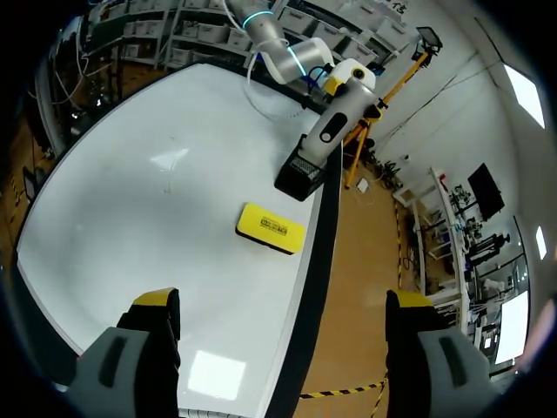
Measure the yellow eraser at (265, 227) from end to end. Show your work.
Physical size ≈ 11.1 cm
Opposite edges: (240, 216), (302, 243)
Size in the image = √((302 - 240)² + (243 - 216)²) = 68 px
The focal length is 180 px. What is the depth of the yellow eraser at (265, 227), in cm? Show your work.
Depth = focal length × physical size / size in the image = 180 × 11.1 / 68 = 29.4 cm
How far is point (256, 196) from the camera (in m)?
0.34
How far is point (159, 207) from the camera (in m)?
0.25
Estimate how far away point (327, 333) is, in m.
1.05
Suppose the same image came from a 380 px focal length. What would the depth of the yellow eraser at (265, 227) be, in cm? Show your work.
Depth = focal length × physical size / size in the image = 380 × 11.1 / 68 = 62.0 cm
